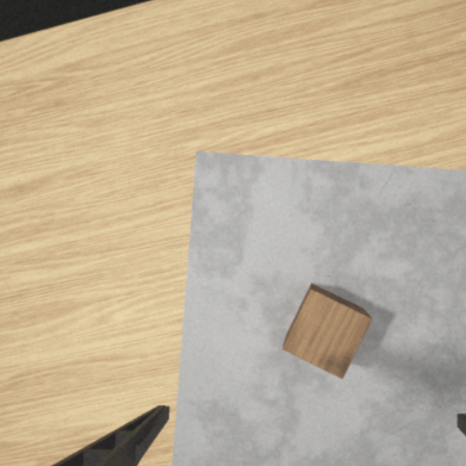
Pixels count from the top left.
In the gripper's own frame, what is the left/right and up/down move toward the cube (centimetres)? Answer in a sentence. -> Centering the claw on the cube means moving it 1.6 centimeters right and 0.7 centimeters up.
Tell me how to nudge the arm so it's aiming right at pixel (x=424, y=107). Report lengths in centimetres. Answer in a sentence. -> The end effector points straight at pixel (x=424, y=107) after shifting 9.6 centimeters right and 17.2 centimeters up.
From the wrist cam's point of view, where is pixel (x=403, y=314) relative to the gripper's aim, horizontally and vertically (centimetres)? Answer in a sentence. -> The sideways and vertical offset from the gripper's axis to pixel (x=403, y=314) is 8.0 centimeters right and 1.1 centimeters up.
What's the approach-axis offset to pixel (x=424, y=107) from the fingertips (centimetres)? Answer in a sentence. -> Projected onto the approach axis, the distance from the fingertips to pixel (x=424, y=107) comes to 16.6 centimeters.
Would moving the gripper 9.2 centimeters in its pointing direction leave it still before the cube? (Y/N) -> Y
